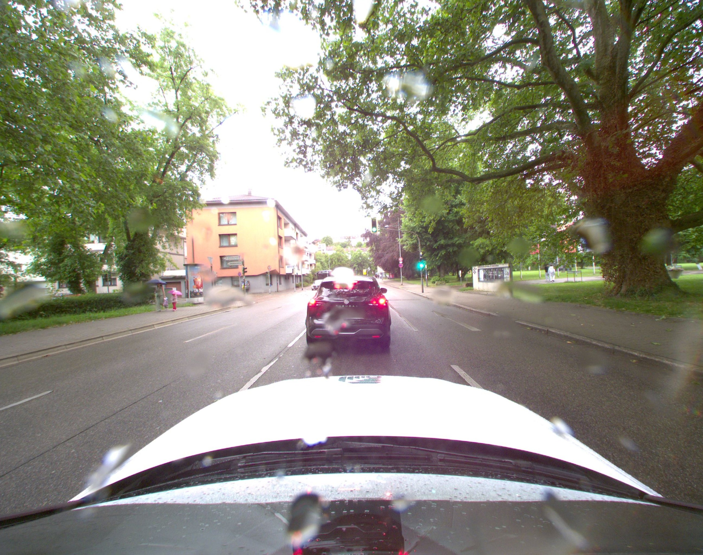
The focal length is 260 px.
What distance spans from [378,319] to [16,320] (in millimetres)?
16200

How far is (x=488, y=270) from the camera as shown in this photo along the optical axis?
18.5 meters

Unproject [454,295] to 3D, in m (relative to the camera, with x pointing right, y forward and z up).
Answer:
(6.53, 17.58, -1.31)

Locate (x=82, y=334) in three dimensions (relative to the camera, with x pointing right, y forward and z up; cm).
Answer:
(-892, 858, -187)

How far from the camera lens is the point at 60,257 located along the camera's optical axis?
17.9 m

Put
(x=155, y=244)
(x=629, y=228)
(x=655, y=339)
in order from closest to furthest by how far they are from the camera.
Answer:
(x=655, y=339) < (x=629, y=228) < (x=155, y=244)

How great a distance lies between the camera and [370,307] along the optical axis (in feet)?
17.3

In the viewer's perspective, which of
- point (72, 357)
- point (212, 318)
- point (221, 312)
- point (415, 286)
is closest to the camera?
point (72, 357)

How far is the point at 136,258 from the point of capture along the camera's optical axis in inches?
655

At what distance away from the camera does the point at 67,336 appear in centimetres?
816

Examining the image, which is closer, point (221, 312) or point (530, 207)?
point (221, 312)

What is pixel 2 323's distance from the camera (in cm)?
1074

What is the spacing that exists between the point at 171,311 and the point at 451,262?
32.6 meters

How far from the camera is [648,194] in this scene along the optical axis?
904cm

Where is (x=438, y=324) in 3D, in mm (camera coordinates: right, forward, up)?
(2649, 8443, -1529)

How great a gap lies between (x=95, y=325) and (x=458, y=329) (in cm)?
1339

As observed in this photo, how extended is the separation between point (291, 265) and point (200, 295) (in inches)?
744

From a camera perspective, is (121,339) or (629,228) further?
(629,228)

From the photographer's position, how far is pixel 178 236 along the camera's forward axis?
1639 cm

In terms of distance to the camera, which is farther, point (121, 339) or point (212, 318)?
point (212, 318)

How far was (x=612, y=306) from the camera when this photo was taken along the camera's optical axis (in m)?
8.42

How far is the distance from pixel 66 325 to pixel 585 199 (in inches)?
757

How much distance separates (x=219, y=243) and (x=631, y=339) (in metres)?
37.3
